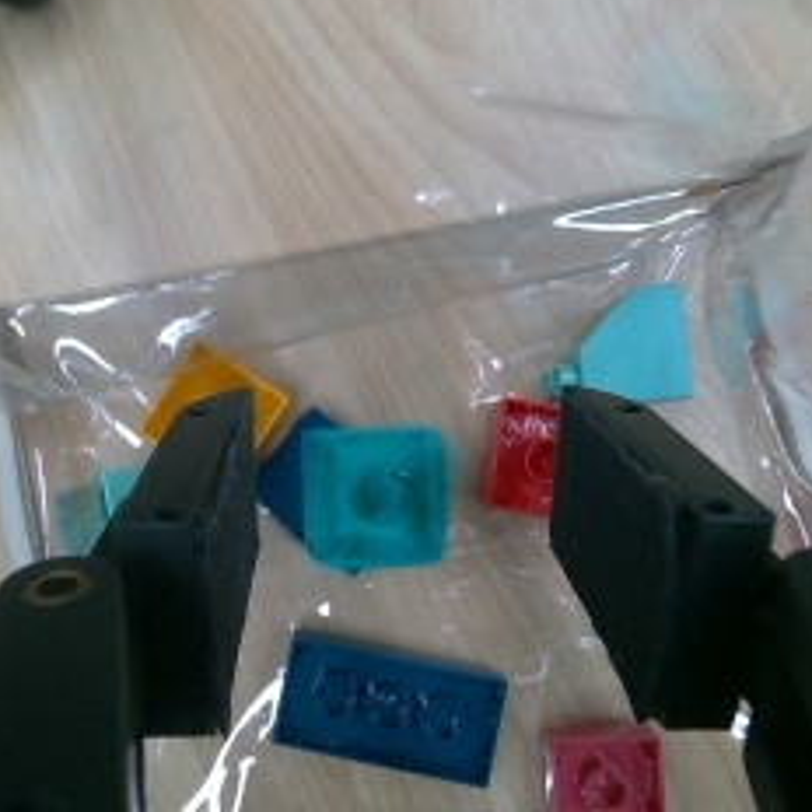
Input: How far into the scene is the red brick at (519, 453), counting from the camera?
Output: 21.7 cm
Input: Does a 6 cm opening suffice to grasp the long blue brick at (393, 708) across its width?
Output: yes
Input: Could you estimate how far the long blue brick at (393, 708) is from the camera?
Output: 22.3 cm
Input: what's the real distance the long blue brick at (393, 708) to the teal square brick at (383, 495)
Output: 6.5 cm
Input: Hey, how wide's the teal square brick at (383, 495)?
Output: 4.1 cm
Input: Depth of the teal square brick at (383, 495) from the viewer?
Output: 21.4 cm
